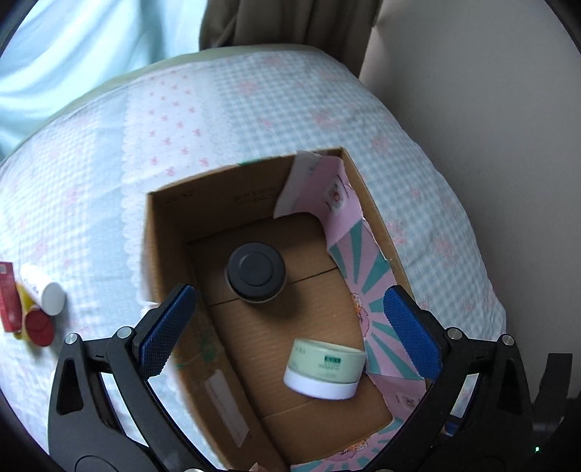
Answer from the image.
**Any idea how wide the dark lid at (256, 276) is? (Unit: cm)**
5.3 centimetres

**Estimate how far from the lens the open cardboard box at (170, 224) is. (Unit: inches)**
6.9 inches

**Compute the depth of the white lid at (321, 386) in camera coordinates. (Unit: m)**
0.148 metres

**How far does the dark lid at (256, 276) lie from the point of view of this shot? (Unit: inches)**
7.3 inches

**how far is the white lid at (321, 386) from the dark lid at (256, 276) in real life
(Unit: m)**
0.112 metres

